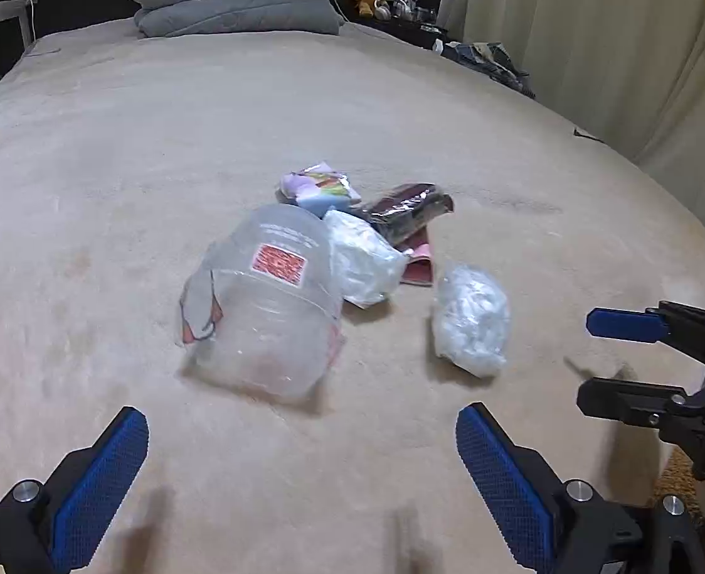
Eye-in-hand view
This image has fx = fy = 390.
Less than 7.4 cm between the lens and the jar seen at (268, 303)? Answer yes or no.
No
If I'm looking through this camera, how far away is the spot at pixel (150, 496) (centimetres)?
Around 12.5 cm
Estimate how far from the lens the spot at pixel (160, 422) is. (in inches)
Around 5.9 in
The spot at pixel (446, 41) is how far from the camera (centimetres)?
Around 160.3 cm
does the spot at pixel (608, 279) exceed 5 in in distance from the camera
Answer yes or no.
Yes
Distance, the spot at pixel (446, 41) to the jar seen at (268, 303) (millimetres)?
Around 1970 mm
